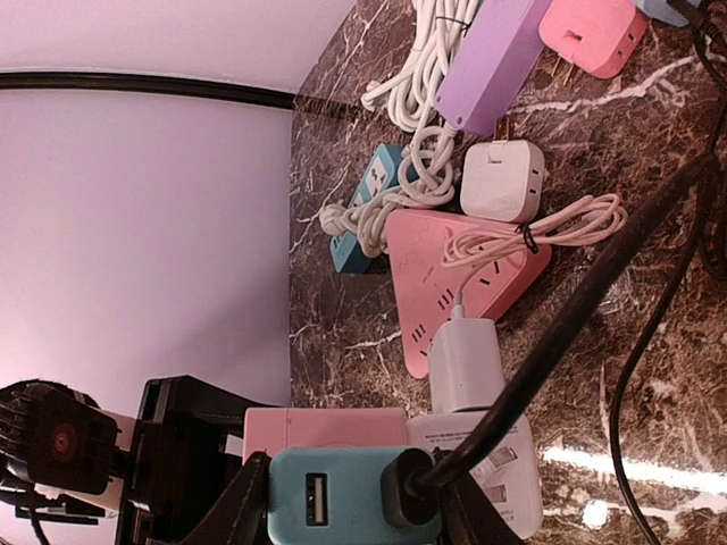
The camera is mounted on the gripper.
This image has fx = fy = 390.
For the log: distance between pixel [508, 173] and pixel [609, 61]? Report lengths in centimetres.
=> 9.9 centimetres
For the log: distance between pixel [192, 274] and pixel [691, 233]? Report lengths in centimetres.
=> 73.7 centimetres
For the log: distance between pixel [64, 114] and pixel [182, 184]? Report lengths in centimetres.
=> 33.4 centimetres
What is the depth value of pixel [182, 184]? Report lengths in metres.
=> 0.723 metres
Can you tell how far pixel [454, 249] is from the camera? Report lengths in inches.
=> 9.3 inches
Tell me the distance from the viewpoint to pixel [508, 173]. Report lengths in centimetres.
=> 23.6 centimetres
